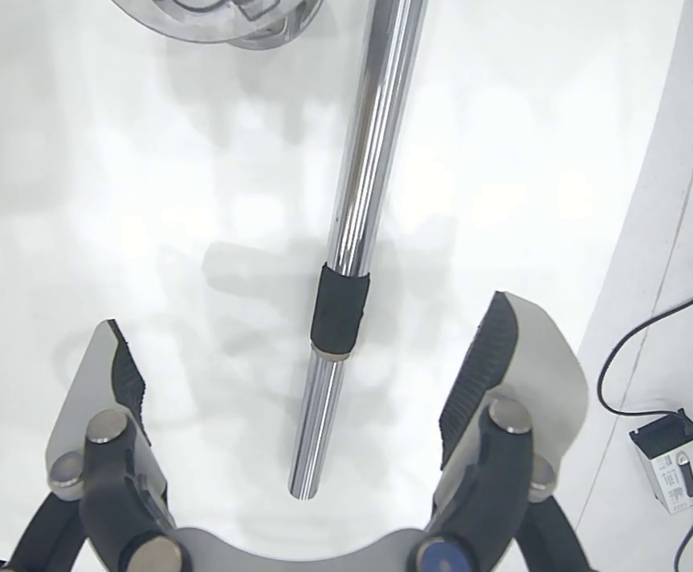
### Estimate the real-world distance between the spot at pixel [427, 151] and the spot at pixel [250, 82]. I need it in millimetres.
68 mm

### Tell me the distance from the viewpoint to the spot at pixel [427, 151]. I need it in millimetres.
144 mm

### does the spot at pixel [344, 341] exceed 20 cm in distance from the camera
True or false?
False

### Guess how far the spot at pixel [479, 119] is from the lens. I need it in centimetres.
14.0 cm

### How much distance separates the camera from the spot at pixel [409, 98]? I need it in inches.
5.4 in

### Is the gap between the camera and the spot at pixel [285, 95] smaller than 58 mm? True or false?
False

